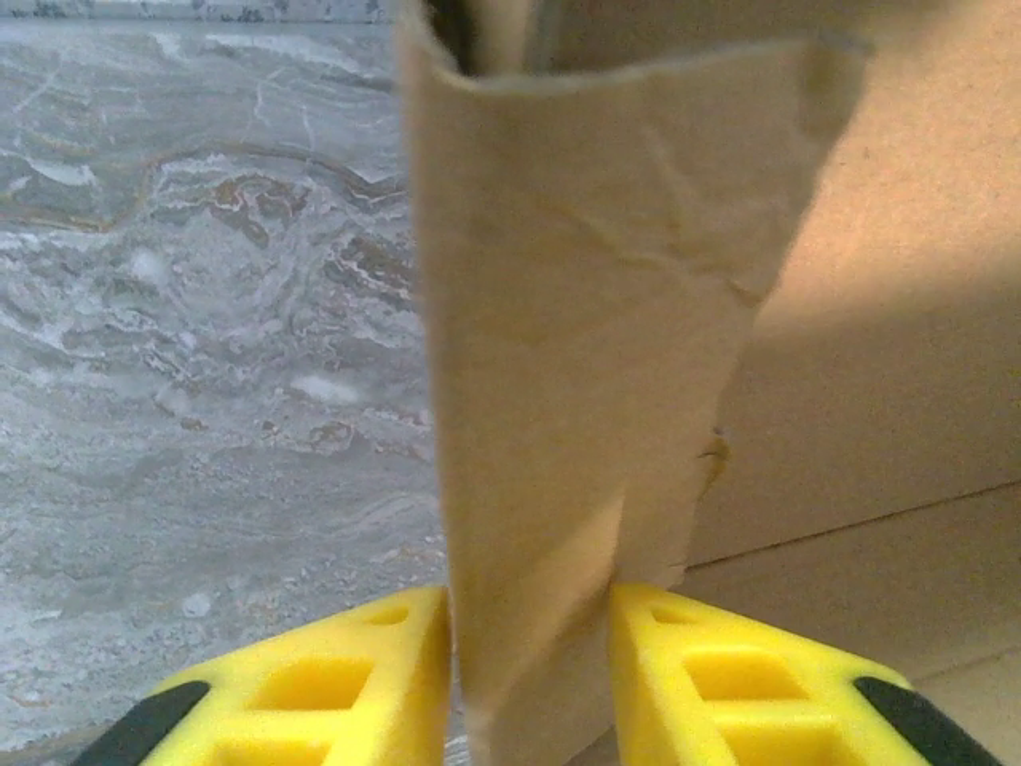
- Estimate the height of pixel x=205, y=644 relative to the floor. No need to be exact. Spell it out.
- Zero millimetres
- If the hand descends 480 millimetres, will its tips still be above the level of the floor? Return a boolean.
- False
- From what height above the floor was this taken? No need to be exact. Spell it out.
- Three hundred nine millimetres
